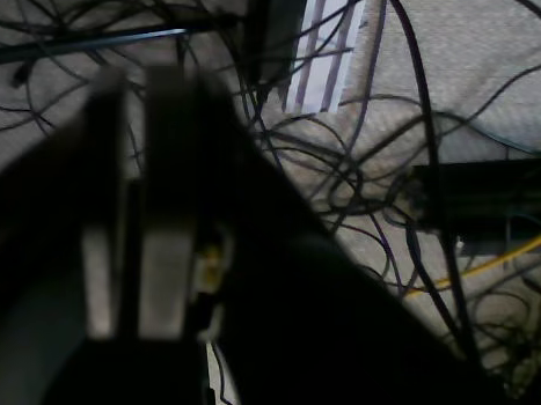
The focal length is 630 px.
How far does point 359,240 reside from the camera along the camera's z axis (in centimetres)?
107.2

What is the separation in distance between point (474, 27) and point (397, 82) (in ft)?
0.362

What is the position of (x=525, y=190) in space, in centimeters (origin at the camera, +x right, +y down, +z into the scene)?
(36.9, -2.2, 103.4)

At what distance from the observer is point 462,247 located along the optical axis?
1.101 metres

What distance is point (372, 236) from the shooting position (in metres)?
1.053

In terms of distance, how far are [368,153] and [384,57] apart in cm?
15.4

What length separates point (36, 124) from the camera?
805 millimetres

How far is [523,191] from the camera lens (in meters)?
1.033

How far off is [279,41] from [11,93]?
0.348 metres

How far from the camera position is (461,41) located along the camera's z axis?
0.844m

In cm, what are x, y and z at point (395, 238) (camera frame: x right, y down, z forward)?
(19.1, 5.6, 107.8)

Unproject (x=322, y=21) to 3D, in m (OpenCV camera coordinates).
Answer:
(0.055, -0.205, 0.719)

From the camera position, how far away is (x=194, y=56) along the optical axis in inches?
30.18

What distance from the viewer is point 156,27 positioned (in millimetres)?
714

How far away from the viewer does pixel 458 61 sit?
86.8 cm

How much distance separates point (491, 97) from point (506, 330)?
59.1cm
